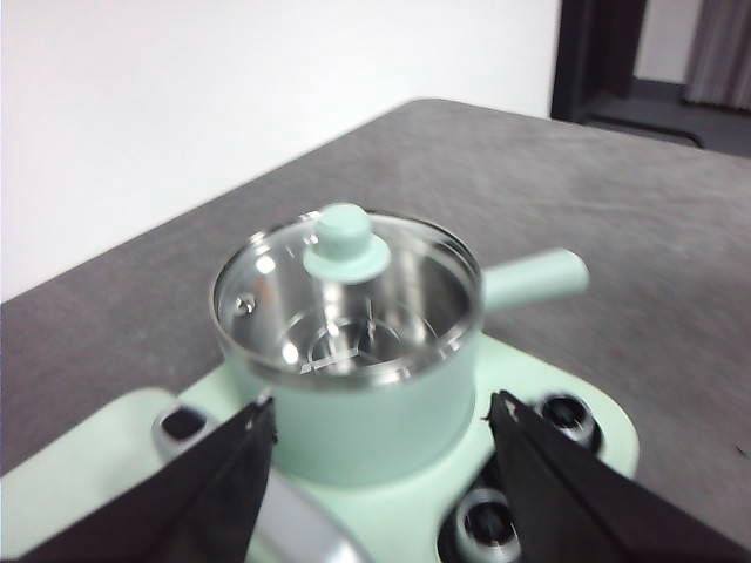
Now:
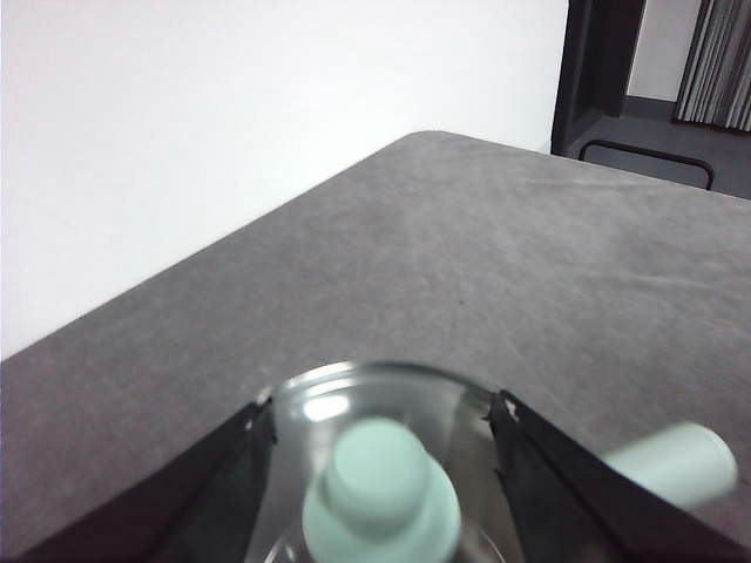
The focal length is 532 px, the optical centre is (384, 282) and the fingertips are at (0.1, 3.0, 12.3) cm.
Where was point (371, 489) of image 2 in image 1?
[338, 229]
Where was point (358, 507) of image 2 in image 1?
[330, 232]
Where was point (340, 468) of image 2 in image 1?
[323, 220]
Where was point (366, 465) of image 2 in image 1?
[337, 220]
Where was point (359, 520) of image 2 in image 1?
[330, 241]
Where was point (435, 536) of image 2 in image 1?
[373, 261]
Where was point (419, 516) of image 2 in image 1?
[364, 253]
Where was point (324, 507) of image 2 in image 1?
[315, 253]
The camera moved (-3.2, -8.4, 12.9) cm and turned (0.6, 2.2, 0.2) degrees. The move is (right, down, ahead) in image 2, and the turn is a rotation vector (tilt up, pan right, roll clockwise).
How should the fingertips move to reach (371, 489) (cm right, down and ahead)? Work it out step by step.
Same point in image 1: (338, 229)
Lens distortion: small
Without the rotation = (338, 229) rotated by (-0.6, -2.2, -0.2) degrees = (317, 235)
Shift in y = 235 - 489 = -254 px
Pixels from centre = 235 - 282 = -47 px
Depth = (focal length * move down - pixels from centre * move ahead) / shift = (532 * (-8.4) - (-47) * 12.9) / (-254) = (-4468.8 - (-606.3)) / (-254) = -3862.5 / (-254) = 15.2 cm
Right of the camera = (x - centre x) * depth / focal length = (371 - 384) * 15.2 / 532 = -0.4 cm
Down from the camera = (y - centre y) * depth / focal length = (489 - 282) * 15.2 / 532 = 5.9 cm
From the fingertips = (right, down, depth) - fingertips = (-0.4, 5.9, 15.2) - (0.1, 3.0, 12.3) = (-0.5, 2.9, 2.9) cm
Is that point where the fingertips would close? no
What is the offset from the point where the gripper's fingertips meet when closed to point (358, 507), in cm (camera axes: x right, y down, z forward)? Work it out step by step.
Same point in image 1: (330, 232)
Lens distortion: small
Without the rotation = (330, 232) rotated by (-0.6, -2.2, -0.2) degrees = (309, 238)
Shift in y = 238 - 507 = -269 px
Pixels from centre = 238 - 282 = -44 px
Depth = (focal length * move down - pixels from centre * move ahead) / shift = (532 * (-8.4) - (-44) * 12.9) / (-269) = (-4468.8 - (-567.6)) / (-269) = -3901.2 / (-269) = 14.5 cm
Right of the camera = (x - centre x) * depth / focal length = (358 - 384) * 14.5 / 532 = -0.7 cm
Down from the camera = (y - centre y) * depth / focal length = (507 - 282) * 14.5 / 532 = 6.1 cm
From the fingertips = (right, down, depth) - fingertips = (-0.7, 6.1, 14.5) - (0.1, 3.0, 12.3) = (-0.8, 3.1, 2.2) cm
Is that point where the fingertips would close? no
